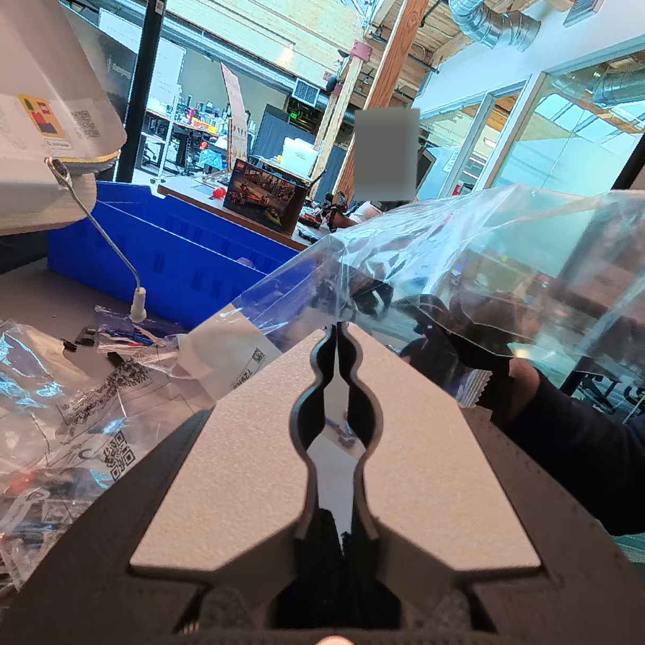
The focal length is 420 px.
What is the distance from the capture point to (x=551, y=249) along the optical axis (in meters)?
0.14

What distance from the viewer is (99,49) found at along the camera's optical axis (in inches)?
21.48

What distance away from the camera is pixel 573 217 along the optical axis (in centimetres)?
13.7

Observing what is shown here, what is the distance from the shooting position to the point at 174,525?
67mm

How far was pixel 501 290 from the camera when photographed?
147 mm

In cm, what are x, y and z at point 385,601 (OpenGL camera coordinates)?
(3.4, -15.1, -21.1)

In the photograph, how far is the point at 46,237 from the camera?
1.806ft

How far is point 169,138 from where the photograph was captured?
5.33 meters

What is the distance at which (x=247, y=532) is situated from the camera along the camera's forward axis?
0.07 metres

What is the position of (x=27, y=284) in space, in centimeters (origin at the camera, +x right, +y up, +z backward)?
(-31.0, 3.6, -47.0)

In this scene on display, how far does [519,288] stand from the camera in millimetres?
144

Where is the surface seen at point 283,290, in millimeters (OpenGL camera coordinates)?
(-16, 12, -189)

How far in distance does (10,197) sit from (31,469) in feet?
0.52
